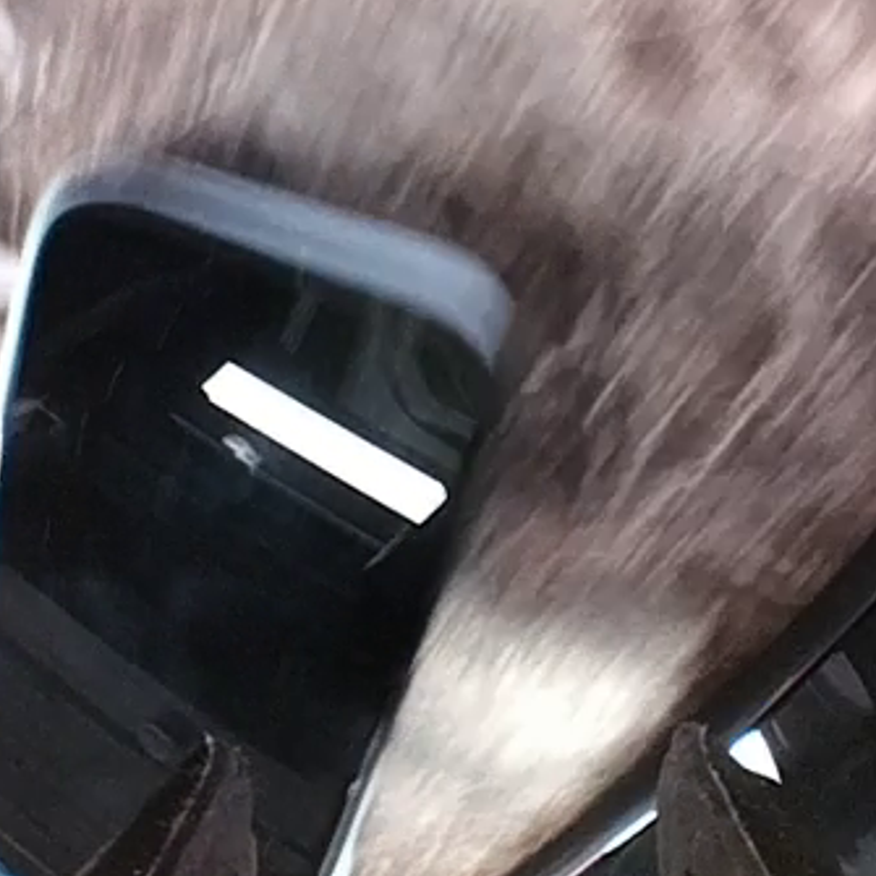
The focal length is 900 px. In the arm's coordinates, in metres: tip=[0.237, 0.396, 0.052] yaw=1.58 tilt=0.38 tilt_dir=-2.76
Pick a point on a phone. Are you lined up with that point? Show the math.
Phone: pixel (244, 406)
Going straight down, the gripper lands at: (495, 645)
Offset right in the image ~ -0.037 m
Offset up in the image ~ 0.037 m
Image right, in the arm's axes = (cos(yaw), sin(yaw)) = (cos(1.58), sin(1.58)) = (-0.009, 1.000)
Image up, in the arm's axes = (-sin(yaw), cos(yaw)) = (-1.000, -0.009)
Move = offset right * image right + offset up * image up = -0.037 * (-0.009, 1.000) + 0.037 * (-1.000, -0.009) = (-0.037, -0.037) m
New position = tip + move = (0.237, 0.396) + (-0.037, -0.037) = (0.200, 0.359) m
Length of the move = sqrt((-0.037)**2 + (-0.037)**2) = 0.052 m
Lined up (within 0.02 m)? 0.052 >= 0.02, so no
